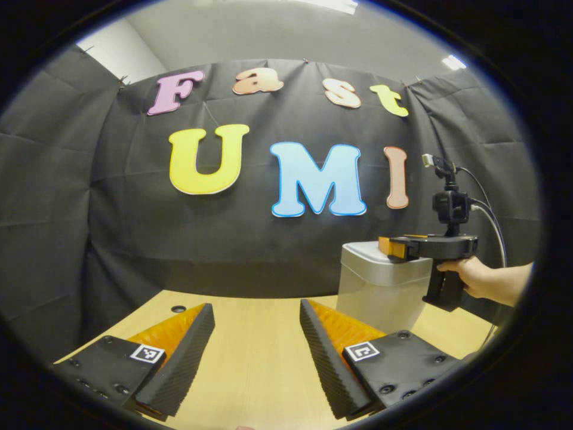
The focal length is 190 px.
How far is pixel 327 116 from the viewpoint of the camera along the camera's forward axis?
78.2cm

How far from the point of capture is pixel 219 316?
537 mm

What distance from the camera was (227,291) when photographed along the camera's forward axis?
0.71 metres

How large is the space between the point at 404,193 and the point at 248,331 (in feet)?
3.01

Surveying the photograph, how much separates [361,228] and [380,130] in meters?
0.58

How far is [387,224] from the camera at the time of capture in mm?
793

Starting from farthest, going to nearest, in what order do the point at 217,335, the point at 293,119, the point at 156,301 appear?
1. the point at 293,119
2. the point at 156,301
3. the point at 217,335

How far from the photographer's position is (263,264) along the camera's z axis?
2.399 feet

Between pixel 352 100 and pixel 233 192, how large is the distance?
81.4cm

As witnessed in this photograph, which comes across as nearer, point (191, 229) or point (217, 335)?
point (217, 335)

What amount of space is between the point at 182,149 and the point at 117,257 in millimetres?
654

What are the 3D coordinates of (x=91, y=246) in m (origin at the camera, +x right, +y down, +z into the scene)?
(-0.975, 0.173, 0.571)

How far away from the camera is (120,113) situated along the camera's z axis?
60.3 cm

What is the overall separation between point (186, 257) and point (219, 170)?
41.8 cm

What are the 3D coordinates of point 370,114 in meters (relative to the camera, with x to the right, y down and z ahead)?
(0.463, -0.590, 0.806)

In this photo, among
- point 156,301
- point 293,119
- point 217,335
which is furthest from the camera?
point 293,119

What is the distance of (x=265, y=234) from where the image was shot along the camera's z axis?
2.401ft

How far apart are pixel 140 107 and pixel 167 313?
3.704ft

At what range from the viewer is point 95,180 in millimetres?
580

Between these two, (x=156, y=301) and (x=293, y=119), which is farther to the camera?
(x=293, y=119)

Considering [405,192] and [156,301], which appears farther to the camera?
[405,192]

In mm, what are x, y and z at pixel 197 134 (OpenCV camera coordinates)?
(-358, -394, 675)

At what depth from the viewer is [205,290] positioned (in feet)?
2.27
